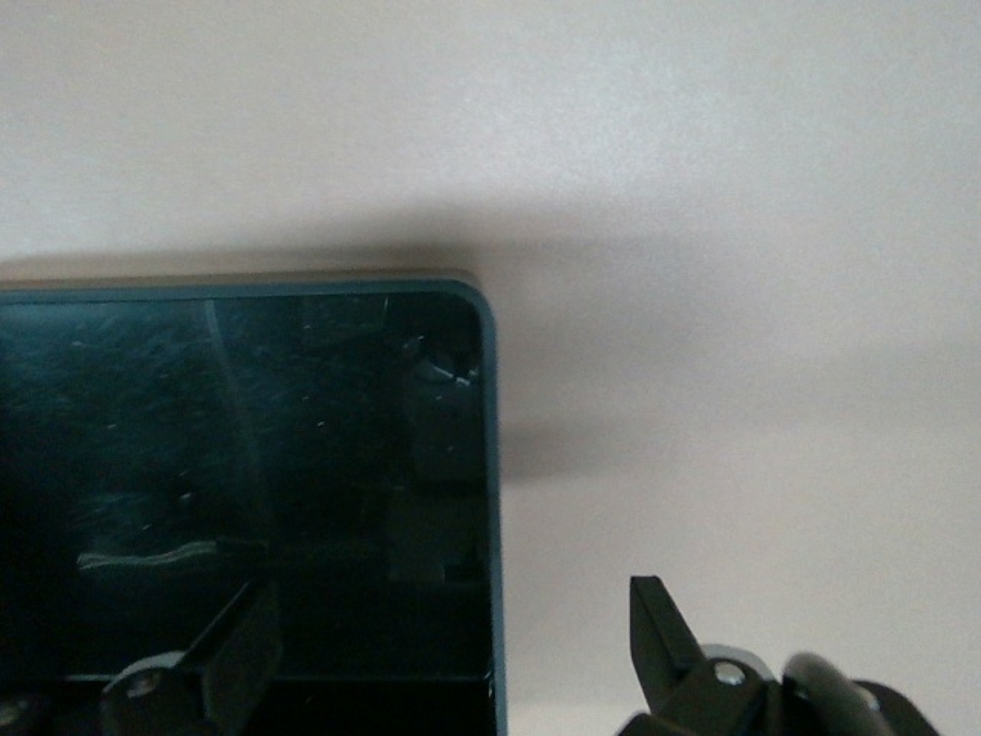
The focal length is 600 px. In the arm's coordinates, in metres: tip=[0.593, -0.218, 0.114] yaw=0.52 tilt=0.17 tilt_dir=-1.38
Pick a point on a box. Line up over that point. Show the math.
Box: at (486, 460)
Going straight down, the gripper lands at: (481, 434)
Gap right in the image ≈ 0.002 m
Gap up in the image ≈ -0.013 m
Image right, in the arm's axes = (cos(yaw), sin(yaw)) = (cos(0.52), sin(0.52)) = (0.868, 0.497)
Image up, in the arm's axes = (-sin(yaw), cos(yaw)) = (-0.497, 0.868)
Move = gap right × image right + gap up × image up = 0.002 × (0.868, 0.497) + (-0.013) × (-0.497, 0.868) = (0.008, -0.010) m
New position = tip + move = (0.593, -0.218) + (0.008, -0.010) = (0.601, -0.228) m
Distance to move = √(0.008² + (-0.010)²) = 0.013 m
Lined up to begin with (within 0.02 m)? 0.013 < 0.02, so yes
